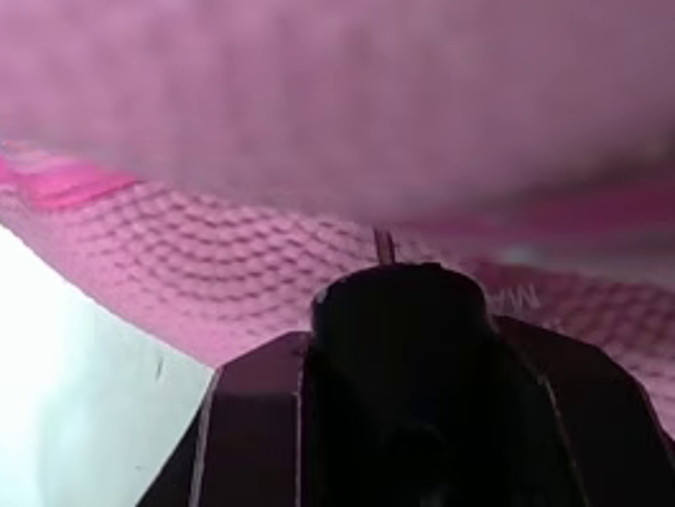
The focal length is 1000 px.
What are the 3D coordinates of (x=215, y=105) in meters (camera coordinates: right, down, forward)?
(-0.008, -0.010, 0.068)

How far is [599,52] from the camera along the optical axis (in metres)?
0.065

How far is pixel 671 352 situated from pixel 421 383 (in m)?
0.037

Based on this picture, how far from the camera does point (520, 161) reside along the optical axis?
71mm

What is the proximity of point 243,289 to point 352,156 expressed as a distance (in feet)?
0.213

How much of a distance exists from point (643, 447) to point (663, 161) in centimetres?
2.0

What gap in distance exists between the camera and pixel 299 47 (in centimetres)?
6.6

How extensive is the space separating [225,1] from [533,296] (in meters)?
0.060

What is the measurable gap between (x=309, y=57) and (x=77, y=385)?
30.4 centimetres

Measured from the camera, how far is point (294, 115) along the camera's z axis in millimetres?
69

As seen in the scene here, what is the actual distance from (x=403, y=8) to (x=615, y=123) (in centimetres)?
1.7

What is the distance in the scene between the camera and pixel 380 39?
0.215 feet

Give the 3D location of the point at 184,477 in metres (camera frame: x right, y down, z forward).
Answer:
(-0.011, 0.016, 0.070)

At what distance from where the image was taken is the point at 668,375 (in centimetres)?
10.8

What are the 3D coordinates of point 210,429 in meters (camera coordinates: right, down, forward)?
(-0.010, 0.013, 0.074)

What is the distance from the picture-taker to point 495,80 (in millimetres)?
67

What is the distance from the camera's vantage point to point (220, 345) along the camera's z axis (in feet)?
0.463

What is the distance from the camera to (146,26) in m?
0.065
